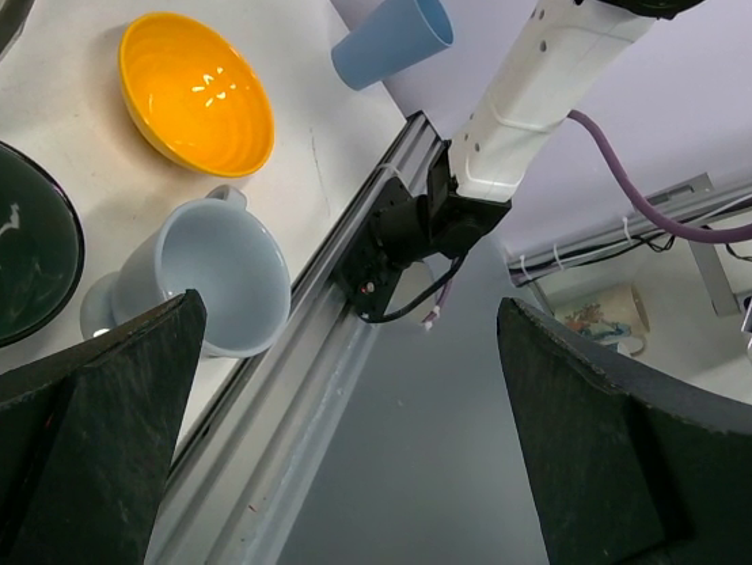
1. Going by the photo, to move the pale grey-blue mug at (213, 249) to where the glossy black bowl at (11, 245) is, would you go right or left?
left
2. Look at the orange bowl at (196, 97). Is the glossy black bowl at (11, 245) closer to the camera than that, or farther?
closer
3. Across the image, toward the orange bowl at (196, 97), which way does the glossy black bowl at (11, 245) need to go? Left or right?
right
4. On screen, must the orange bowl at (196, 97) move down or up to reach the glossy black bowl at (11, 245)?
down
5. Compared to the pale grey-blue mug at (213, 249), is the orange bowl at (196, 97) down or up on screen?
up
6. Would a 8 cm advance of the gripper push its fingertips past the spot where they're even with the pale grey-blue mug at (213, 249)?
no
